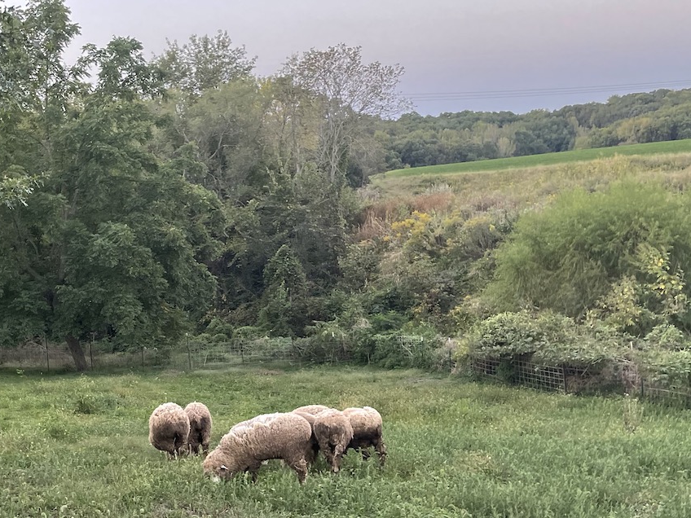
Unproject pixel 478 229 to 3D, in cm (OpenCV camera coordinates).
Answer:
(605, -138, 3548)

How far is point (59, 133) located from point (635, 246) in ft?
62.1

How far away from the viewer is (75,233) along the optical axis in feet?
82.3

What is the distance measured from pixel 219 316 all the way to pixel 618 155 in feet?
84.6

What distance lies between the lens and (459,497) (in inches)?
290

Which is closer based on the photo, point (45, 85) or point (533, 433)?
point (533, 433)

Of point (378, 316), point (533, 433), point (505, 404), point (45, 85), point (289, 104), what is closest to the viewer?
point (533, 433)

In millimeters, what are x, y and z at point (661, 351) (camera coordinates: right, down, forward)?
(6580, 1958, 16723)

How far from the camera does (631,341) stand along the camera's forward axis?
18.6 meters

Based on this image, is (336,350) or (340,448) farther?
(336,350)

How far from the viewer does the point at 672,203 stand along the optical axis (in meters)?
22.2

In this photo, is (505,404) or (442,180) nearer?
(505,404)

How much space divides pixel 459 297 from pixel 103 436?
76.8ft

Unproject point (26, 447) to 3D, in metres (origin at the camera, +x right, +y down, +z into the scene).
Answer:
(-4.50, 2.67, 9.88)

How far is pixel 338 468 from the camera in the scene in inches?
329

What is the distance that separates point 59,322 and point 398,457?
61.0ft

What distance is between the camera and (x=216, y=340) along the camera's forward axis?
106 ft

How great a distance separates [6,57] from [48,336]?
1879 cm

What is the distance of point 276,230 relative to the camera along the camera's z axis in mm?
39406

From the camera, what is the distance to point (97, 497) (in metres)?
6.84

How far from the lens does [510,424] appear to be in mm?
12681

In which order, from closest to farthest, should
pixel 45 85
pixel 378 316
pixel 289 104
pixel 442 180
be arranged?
1. pixel 45 85
2. pixel 378 316
3. pixel 289 104
4. pixel 442 180

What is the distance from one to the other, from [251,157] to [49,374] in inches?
786
